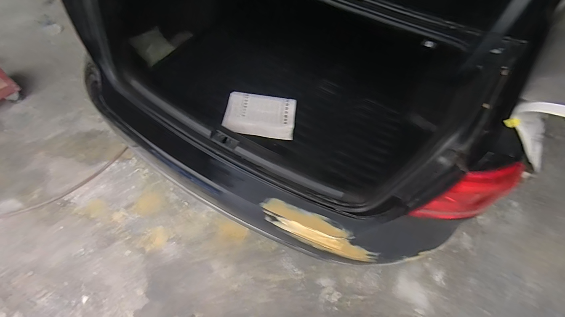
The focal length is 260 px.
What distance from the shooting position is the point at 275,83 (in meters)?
1.438

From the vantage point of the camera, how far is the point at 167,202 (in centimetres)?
145.3

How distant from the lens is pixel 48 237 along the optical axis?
1.275 meters

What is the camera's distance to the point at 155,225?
4.501 ft

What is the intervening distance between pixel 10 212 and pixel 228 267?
1.162 metres

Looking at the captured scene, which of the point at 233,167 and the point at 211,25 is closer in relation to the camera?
the point at 233,167

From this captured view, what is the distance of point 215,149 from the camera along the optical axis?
2.779ft

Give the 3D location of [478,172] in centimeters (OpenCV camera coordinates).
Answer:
(41.8, 3.0, 56.2)

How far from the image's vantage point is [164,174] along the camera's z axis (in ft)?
4.913

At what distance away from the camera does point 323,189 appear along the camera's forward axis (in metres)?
0.799

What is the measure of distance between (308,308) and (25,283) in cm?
129.5

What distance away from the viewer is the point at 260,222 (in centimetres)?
80.7

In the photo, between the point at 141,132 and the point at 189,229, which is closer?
the point at 141,132

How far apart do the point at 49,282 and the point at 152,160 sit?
2.308 ft

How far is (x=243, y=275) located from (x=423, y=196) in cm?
96.9

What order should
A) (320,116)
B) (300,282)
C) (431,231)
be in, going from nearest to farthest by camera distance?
1. (431,231)
2. (320,116)
3. (300,282)

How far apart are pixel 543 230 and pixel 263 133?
5.207 ft

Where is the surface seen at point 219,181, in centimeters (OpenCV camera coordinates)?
(-20.0, 7.4, 82.9)

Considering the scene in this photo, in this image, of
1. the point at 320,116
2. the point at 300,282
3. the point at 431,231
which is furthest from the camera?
the point at 300,282

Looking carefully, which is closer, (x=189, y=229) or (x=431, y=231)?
(x=431, y=231)

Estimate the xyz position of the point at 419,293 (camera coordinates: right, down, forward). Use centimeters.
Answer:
(65.9, 64.7, 126.1)

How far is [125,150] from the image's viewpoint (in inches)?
60.77

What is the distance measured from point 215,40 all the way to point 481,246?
173.1cm
